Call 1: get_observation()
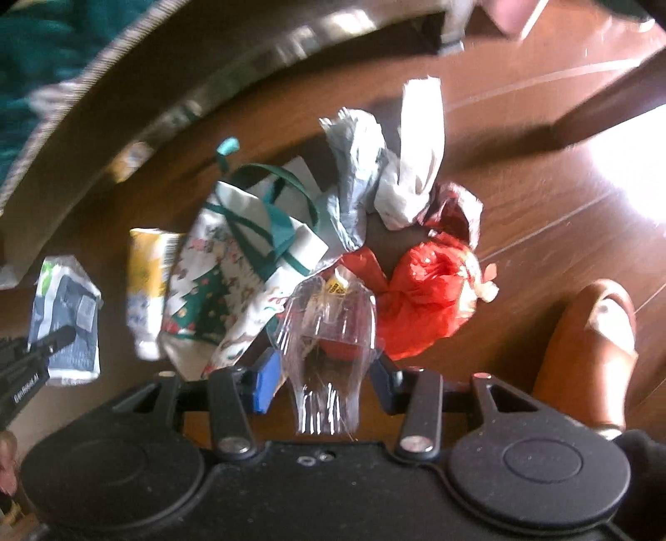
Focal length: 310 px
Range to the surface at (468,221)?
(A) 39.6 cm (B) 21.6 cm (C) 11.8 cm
B
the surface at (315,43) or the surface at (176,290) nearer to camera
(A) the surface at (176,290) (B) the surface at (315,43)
B
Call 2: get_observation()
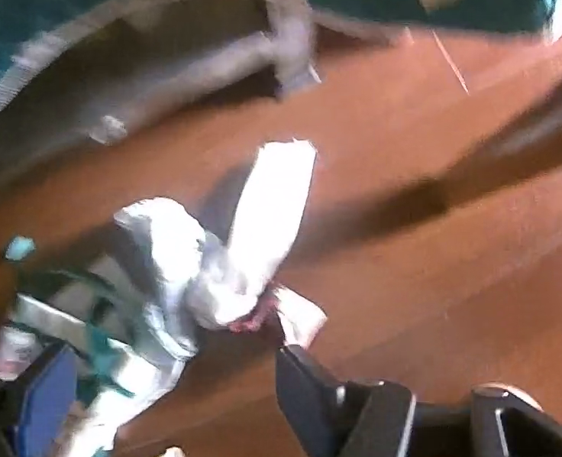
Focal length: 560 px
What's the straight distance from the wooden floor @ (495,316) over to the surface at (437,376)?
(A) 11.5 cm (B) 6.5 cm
B
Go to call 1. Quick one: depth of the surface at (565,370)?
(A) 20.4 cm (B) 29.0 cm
A
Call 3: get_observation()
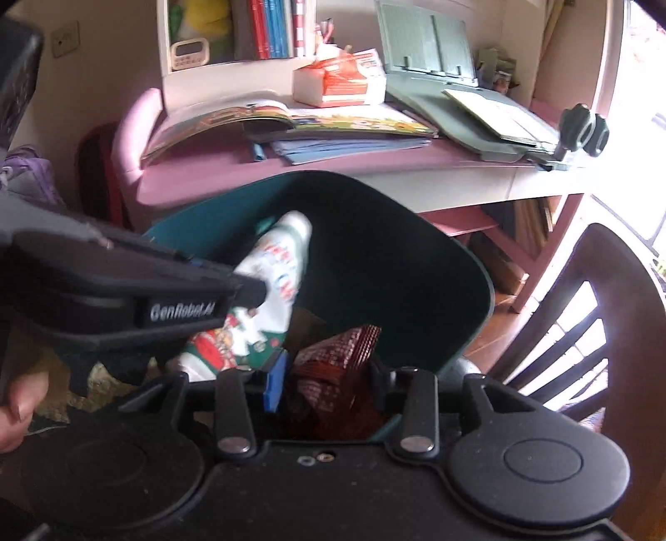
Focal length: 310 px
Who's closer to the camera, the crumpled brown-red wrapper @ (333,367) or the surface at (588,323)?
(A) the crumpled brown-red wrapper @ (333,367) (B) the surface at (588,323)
A
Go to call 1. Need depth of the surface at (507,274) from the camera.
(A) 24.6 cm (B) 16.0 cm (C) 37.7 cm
A
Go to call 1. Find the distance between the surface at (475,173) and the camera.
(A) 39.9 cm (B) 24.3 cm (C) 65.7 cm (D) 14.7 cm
B
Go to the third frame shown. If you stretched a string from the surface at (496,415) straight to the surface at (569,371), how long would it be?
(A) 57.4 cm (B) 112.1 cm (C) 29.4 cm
C
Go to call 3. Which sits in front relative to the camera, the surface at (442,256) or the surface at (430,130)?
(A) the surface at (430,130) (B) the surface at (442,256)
B
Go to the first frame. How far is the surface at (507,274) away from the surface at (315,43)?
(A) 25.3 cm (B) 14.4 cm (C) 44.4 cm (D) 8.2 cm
A
